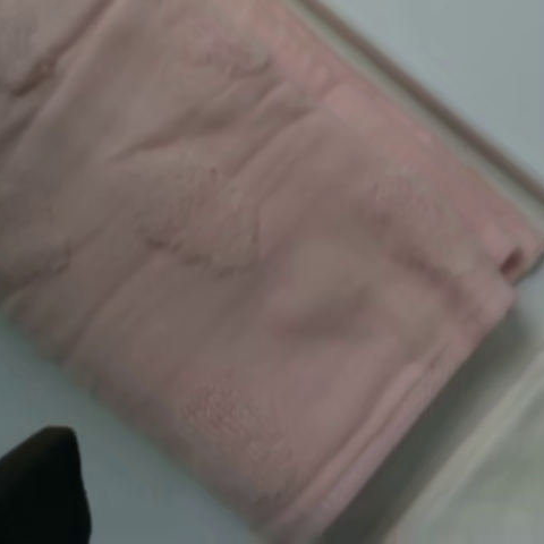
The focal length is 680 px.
distance from fingertips to the cloth at column 532, row 476? (Unit: cm) A rough figure will do. ~12 centimetres
Hey, is the hand aimed at the pink towel at column 265, row 282 to within about 1 centimetre? no
Along the approach direction, how far is the pink towel at column 265, row 282 past the fingertips? (Unit: cm) A rough figure will do. ~9 centimetres
